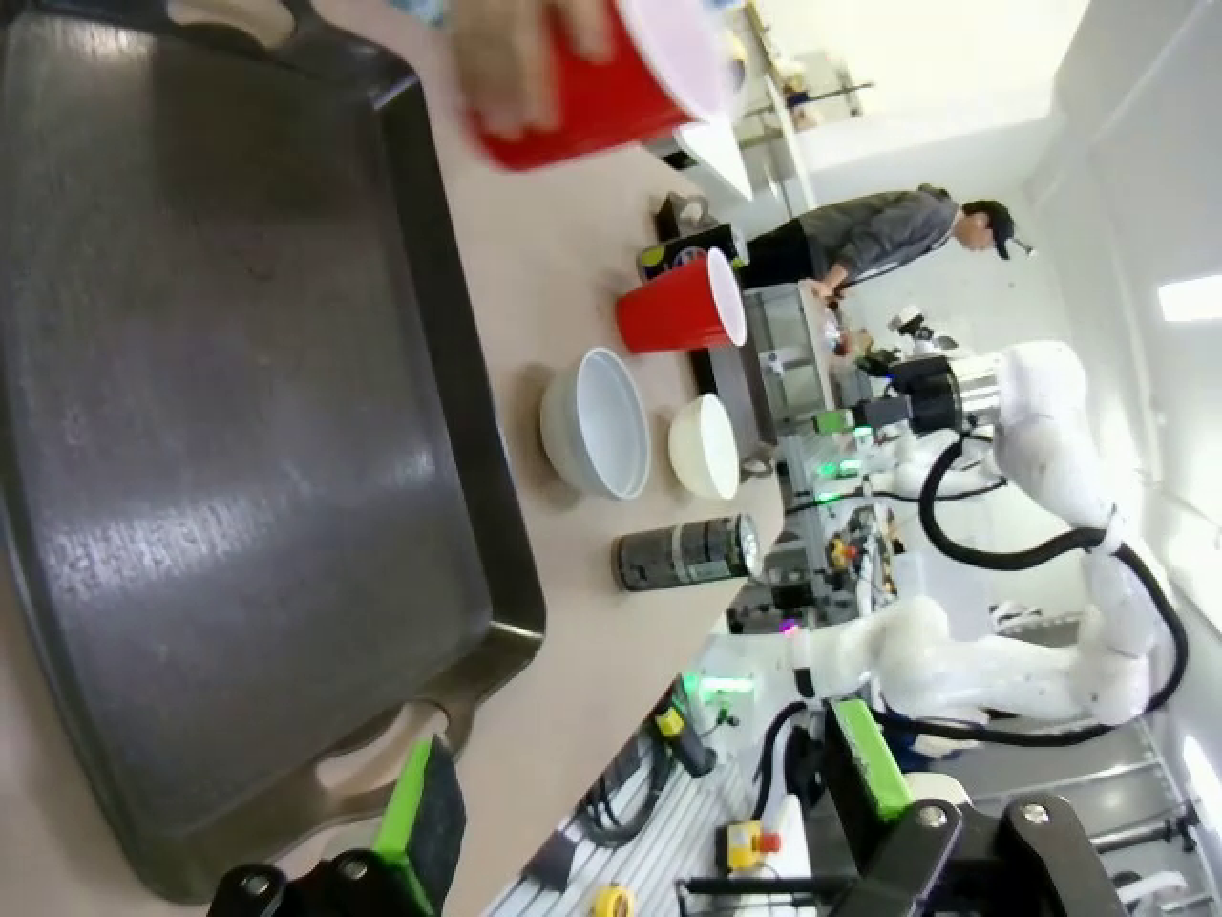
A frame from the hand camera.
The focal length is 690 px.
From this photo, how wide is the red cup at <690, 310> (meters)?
0.073 meters
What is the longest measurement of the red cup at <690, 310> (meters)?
0.113 meters
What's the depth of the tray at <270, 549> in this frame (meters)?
0.289 meters
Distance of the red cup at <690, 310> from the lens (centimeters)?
57.8 centimeters
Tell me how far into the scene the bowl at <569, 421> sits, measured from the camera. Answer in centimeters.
45.7 centimeters
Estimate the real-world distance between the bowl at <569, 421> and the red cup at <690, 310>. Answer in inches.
7.4 inches
